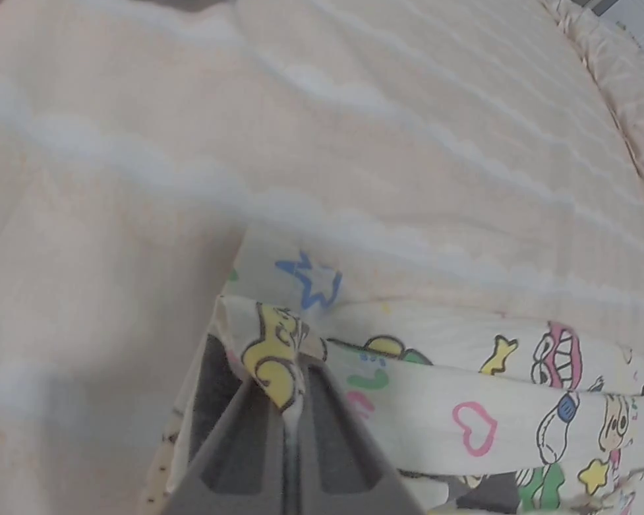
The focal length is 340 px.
What distance is the surface at (x=173, y=308) from the camera at in cm? Leave out the unit. 9.4
Guess how far the surface at (x=465, y=378) is from the lens. Use cm. Leave out the unit. 12.1
Depth-wise, which is further back, the surface at (x=372, y=128) or the surface at (x=509, y=419)? surface at (x=372, y=128)
Is the surface at (x=256, y=188) set back farther from the camera than the surface at (x=416, y=249)? Yes or no? No
Give me the depth of the surface at (x=206, y=41). Use cm. Leave out the unit. 12.6
